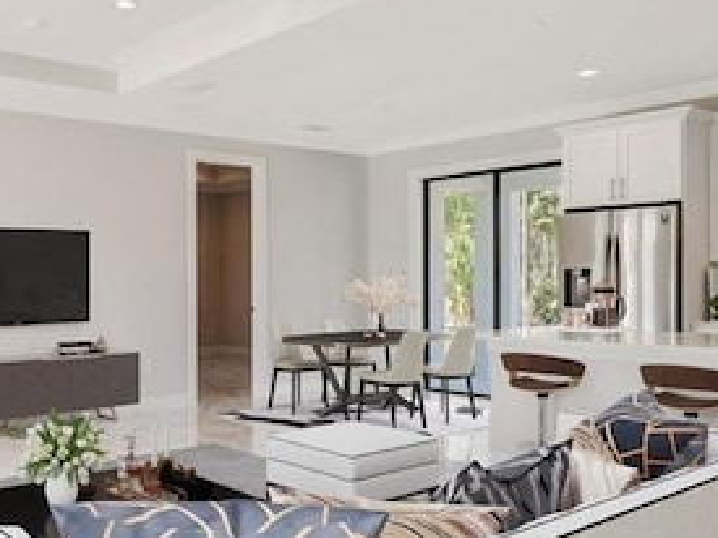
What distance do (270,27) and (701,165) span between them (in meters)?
3.63

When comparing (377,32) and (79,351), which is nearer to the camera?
(377,32)

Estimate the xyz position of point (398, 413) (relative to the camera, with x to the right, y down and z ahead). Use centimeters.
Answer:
(31, 132, 757)

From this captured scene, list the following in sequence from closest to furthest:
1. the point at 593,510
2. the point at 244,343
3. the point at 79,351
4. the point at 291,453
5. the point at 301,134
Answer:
the point at 593,510, the point at 291,453, the point at 79,351, the point at 301,134, the point at 244,343

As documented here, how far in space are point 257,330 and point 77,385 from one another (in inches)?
93.1

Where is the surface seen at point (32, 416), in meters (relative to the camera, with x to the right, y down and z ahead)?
(-2.44, 1.11, 5.75)

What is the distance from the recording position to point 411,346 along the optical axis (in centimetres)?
673

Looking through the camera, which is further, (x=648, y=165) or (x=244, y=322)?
(x=244, y=322)

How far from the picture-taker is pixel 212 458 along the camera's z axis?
5232mm

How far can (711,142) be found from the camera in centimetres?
679

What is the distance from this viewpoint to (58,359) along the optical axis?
600cm

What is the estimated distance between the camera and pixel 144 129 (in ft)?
23.2

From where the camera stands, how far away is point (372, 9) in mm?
4429

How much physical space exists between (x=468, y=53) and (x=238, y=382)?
195 inches

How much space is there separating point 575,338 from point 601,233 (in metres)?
2.26

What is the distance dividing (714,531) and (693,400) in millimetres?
2534

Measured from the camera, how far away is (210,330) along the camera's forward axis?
41.3 feet

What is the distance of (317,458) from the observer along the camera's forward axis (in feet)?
11.7

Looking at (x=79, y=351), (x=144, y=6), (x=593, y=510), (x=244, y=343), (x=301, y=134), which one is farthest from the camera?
(x=244, y=343)

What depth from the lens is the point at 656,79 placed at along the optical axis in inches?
259

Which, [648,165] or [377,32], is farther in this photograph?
[648,165]

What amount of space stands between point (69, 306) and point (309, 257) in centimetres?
283

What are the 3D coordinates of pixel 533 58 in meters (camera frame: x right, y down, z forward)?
(1.09, -1.37, 5.80)
